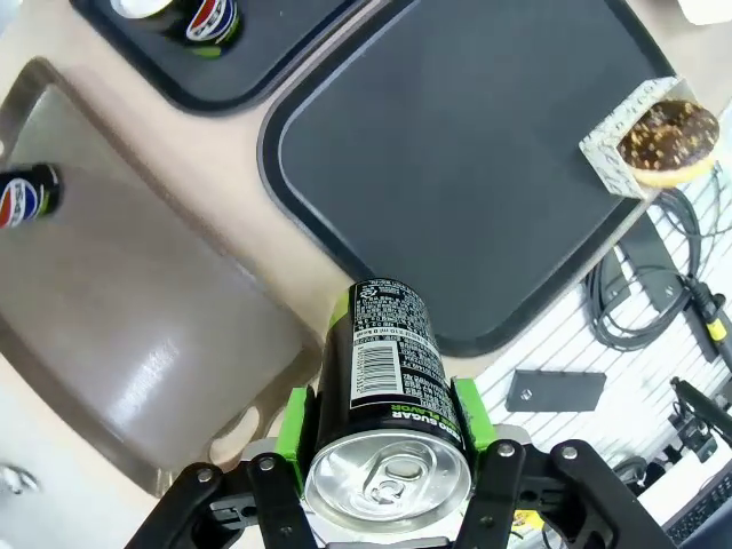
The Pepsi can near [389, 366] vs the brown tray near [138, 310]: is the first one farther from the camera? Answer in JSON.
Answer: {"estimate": false}
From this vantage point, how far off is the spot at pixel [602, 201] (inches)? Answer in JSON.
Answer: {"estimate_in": 12.4}
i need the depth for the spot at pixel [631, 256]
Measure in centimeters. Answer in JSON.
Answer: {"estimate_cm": 47.3}
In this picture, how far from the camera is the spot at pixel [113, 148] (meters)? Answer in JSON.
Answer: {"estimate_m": 0.291}
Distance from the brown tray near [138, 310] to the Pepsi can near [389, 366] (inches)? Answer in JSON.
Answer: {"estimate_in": 11.5}
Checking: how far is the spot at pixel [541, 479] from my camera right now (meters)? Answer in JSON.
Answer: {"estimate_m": 0.090}
